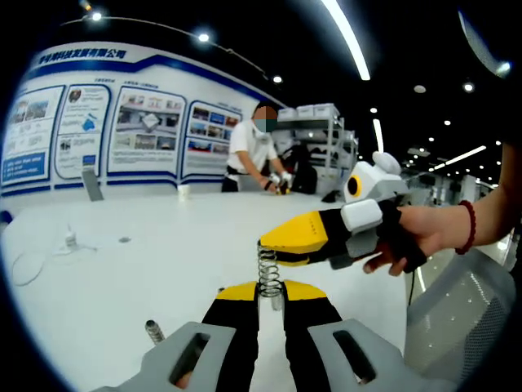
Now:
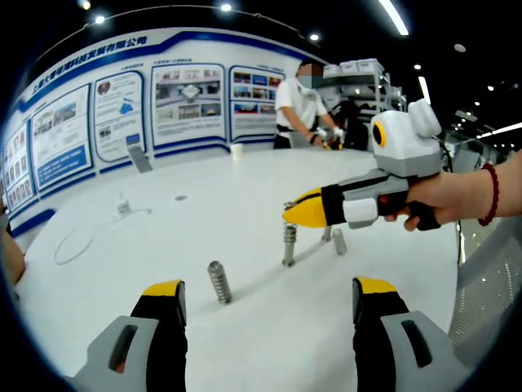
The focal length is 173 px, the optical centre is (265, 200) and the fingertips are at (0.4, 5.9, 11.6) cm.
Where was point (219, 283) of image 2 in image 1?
[158, 339]
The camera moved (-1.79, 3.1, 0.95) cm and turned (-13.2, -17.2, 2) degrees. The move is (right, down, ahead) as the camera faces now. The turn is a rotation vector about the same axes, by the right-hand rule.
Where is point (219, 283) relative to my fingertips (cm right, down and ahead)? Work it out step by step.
Match in image 1: (158, 339)
Lens distortion: too large to triangulate
Estimated depth ≈ 15.0 cm
Right of the camera ≈ -4.4 cm
Down from the camera ≈ 8.1 cm
From the fingertips = (right, down, depth) − fingertips = (-4.4, 8.1, 15.0) − (0.4, 5.9, 11.6) = (-4.8, 2.2, 3.4) cm
Between the fingers? no
